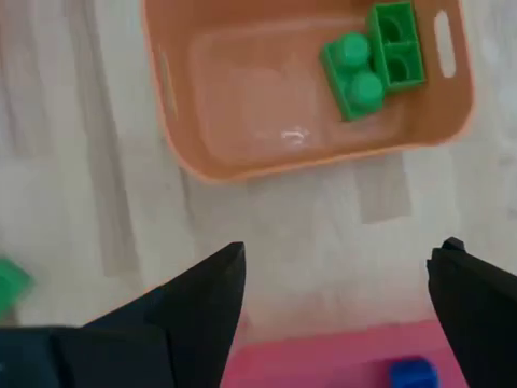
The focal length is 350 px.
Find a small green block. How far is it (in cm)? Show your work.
Location: (357, 87)
Opposite edges: (340, 38), (367, 114)
Span in the image = sqrt((367 - 340)^2 + (114 - 38)^2) = 81 px
True span: about 6.0 cm
Distance = focal length * true span / span in the image = 350 * 6.0 / 81 = 25.9 cm
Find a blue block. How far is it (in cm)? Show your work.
Location: (411, 373)
Opposite edges: (390, 373), (436, 373)
Span in the image = 436 - 390 = 46 px
True span: about 3.5 cm
Distance = focal length * true span / span in the image = 350 * 3.5 / 46 = 26.6 cm
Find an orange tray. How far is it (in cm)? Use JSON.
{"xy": [251, 119], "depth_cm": 28.3}
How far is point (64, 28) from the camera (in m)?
0.261
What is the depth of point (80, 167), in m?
0.265
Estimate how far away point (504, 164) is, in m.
0.322
